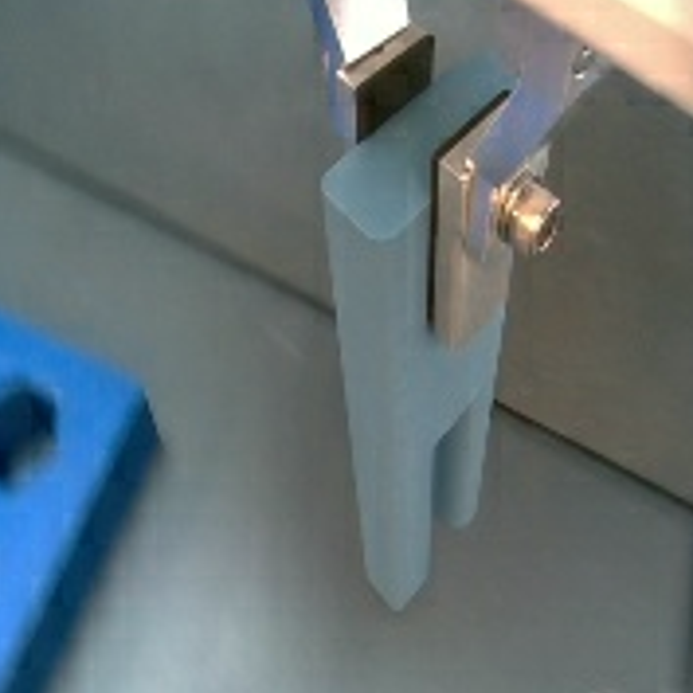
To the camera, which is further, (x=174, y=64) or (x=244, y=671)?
(x=174, y=64)

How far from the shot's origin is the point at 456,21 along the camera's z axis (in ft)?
1.15

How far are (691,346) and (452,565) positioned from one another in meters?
0.17

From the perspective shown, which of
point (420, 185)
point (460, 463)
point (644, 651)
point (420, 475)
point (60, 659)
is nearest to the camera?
point (420, 185)

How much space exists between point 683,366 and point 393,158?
28.6cm

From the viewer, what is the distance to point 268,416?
0.37 metres

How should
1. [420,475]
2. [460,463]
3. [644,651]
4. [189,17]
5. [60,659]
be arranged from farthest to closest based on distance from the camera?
[189,17] > [644,651] > [60,659] > [460,463] > [420,475]

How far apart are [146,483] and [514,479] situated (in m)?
0.22

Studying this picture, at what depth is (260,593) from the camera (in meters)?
0.33

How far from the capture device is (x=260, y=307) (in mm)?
405

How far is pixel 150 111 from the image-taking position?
40.8 centimetres

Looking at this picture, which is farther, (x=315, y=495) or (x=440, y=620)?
(x=315, y=495)

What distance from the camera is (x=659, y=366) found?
13.86 inches

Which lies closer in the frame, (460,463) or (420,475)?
(420,475)

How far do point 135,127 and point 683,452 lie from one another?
38.1cm

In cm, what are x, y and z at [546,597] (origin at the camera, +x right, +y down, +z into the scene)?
(11.5, 10.9, 34.0)

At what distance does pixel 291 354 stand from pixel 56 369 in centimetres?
13.3

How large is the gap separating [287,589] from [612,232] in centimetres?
24.0

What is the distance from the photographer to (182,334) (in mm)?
393

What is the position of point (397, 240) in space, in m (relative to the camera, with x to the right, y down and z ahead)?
(0.011, -0.017, 0.132)

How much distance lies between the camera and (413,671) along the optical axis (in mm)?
318

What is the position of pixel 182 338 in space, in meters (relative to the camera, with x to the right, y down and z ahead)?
(-0.102, -0.003, 0.391)

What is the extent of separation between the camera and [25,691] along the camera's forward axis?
283 millimetres
